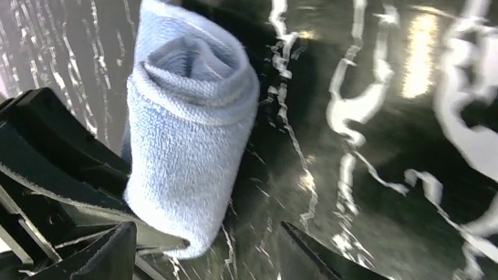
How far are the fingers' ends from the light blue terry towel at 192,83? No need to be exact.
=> It's 0.06 meters.
